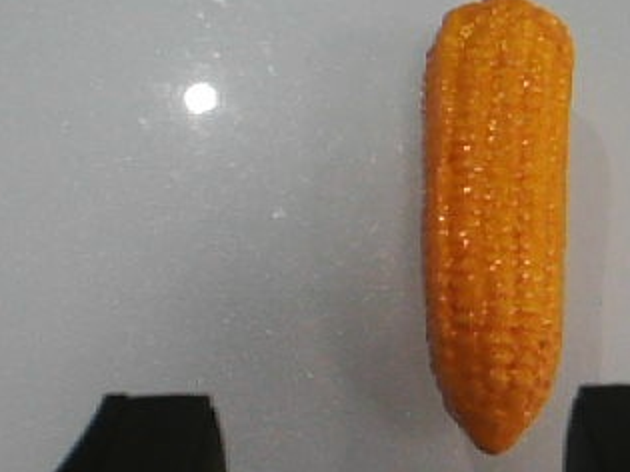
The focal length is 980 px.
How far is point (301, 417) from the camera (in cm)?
29.3
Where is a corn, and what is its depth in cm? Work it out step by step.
Position in the image: (499, 247)
Edges: (423, 220), (567, 225)
Span in pixels = √((567 - 423)² + (225 - 220)²) = 144 px
Real span ≈ 4.0 cm
Depth = focal length × real span / span in pixels = 980 × 4.0 / 144 = 27.2 cm
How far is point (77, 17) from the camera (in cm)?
35.8
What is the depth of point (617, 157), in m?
0.320
